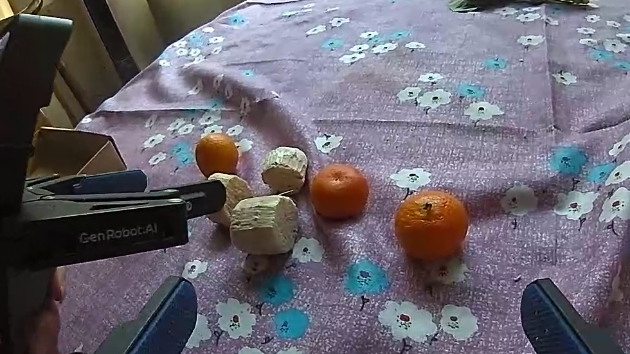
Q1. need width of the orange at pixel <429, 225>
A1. The physical width of the orange at pixel <429, 225> comes out to 3.7 cm.

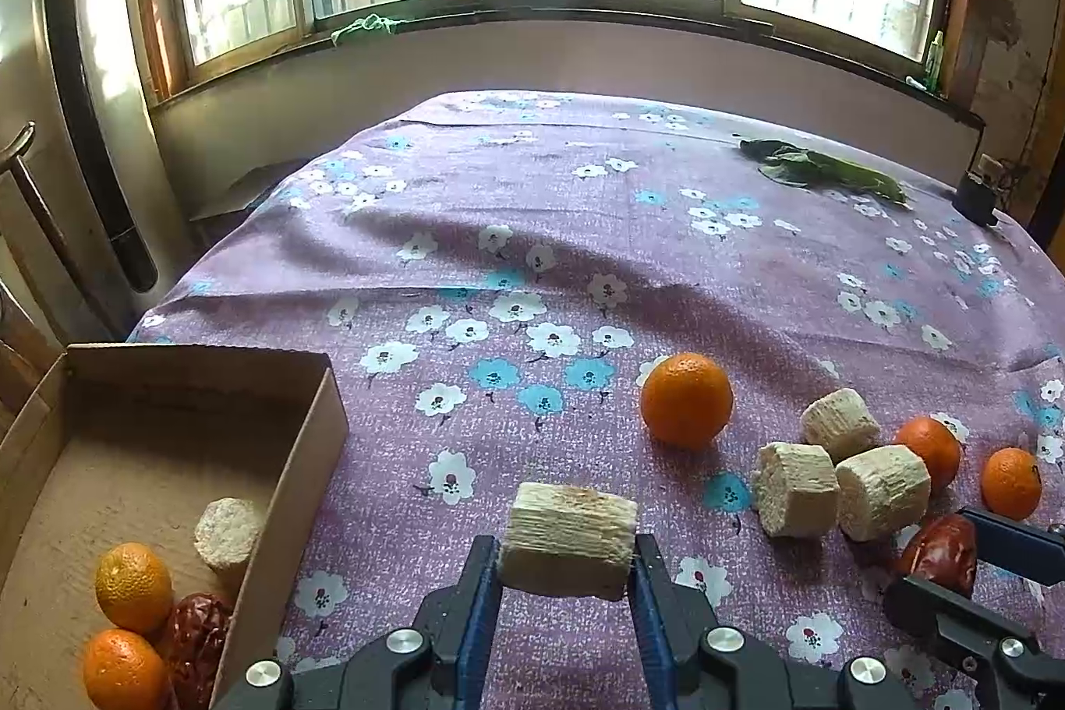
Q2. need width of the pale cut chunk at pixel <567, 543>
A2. The physical width of the pale cut chunk at pixel <567, 543> comes out to 2.9 cm.

